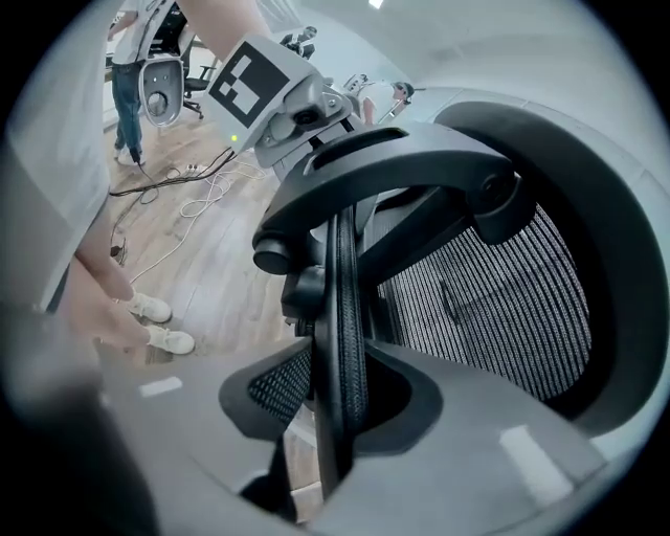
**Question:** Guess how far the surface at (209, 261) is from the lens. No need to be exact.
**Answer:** 84 cm.

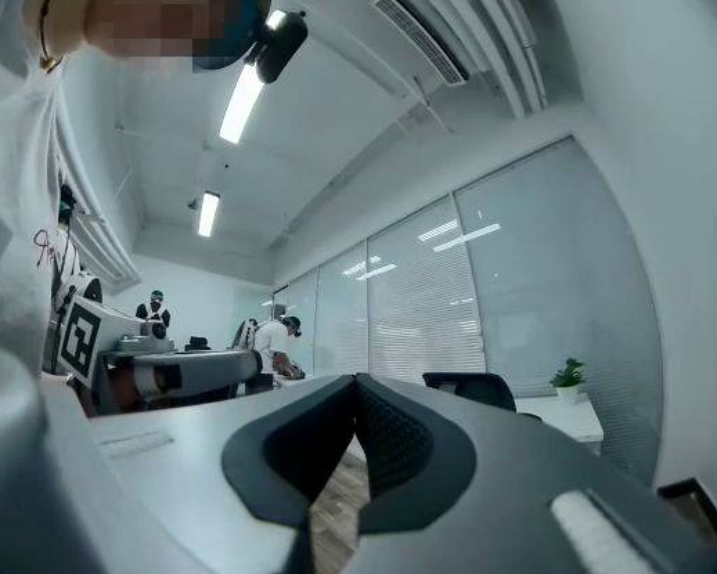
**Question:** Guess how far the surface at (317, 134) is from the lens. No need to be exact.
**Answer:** 217 cm.

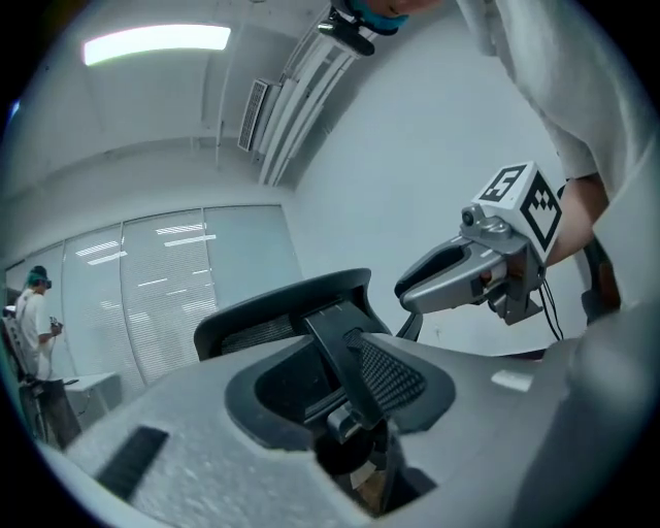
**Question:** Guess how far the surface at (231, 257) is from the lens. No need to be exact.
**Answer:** 180 cm.

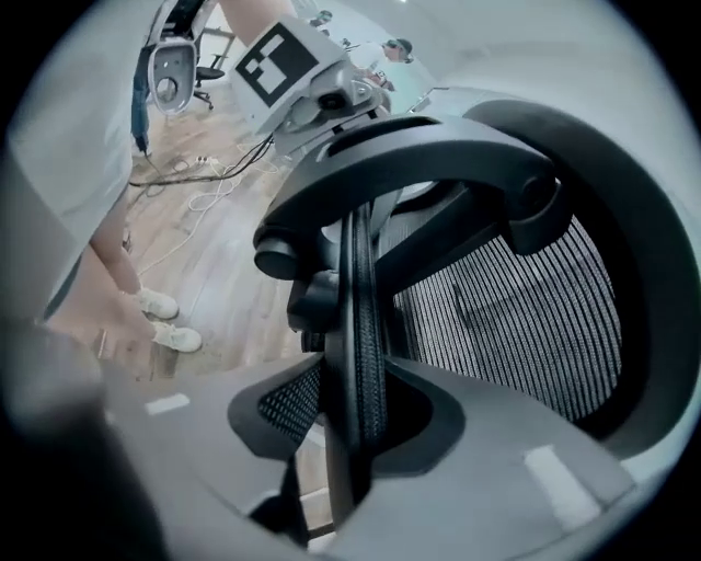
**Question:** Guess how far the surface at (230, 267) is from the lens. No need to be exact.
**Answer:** 86 cm.

